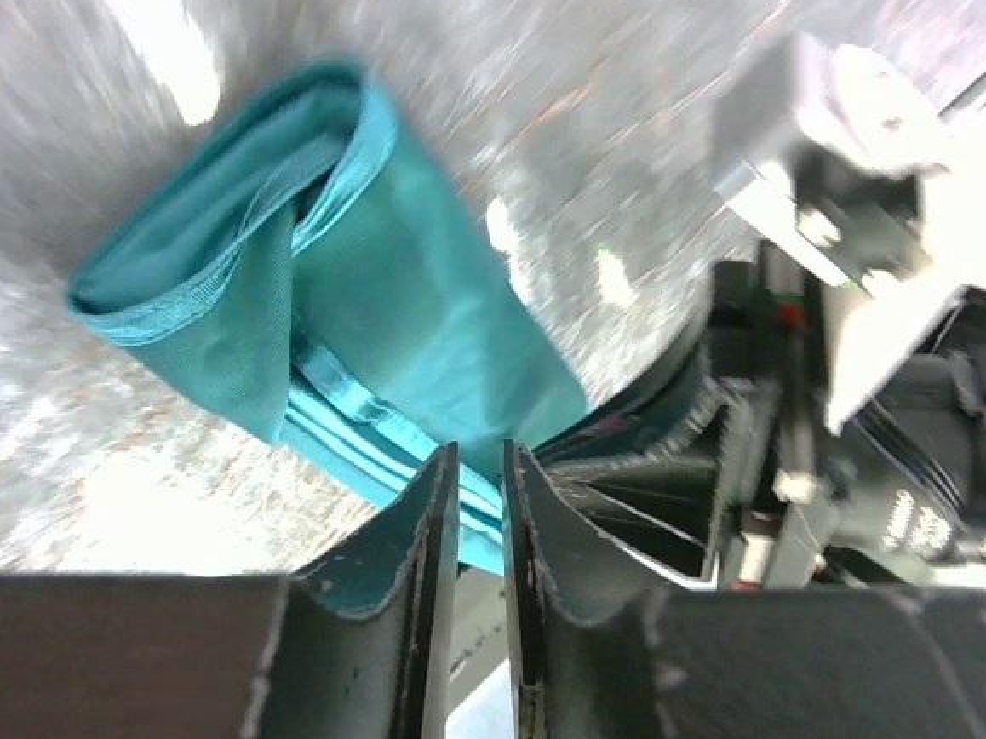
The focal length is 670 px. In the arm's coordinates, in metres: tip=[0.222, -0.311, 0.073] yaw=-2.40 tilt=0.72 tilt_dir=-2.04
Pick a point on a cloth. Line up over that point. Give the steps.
Cloth: at (312, 285)
Spot straight below the gripper: (344, 343)
Offset right in the picture ≈ -0.004 m
Offset up in the picture ≈ 0.019 m
Picture right, in the arm's axes = (cos(yaw), sin(yaw)) = (cos(-2.40), sin(-2.40)) = (-0.737, -0.675)
Picture up, in the arm's axes = (-sin(yaw), cos(yaw)) = (0.675, -0.737)
Move = offset right × picture right + offset up × picture up = -0.004 × (-0.737, -0.675) + 0.019 × (0.675, -0.737) = (0.016, -0.011) m
New position = tip + move = (0.222, -0.311) + (0.016, -0.011) = (0.238, -0.322) m
Length of the move = √(0.016² + (-0.011)²) = 0.019 m
Already lined up (within 0.02 m)? 0.019 < 0.02, so yes
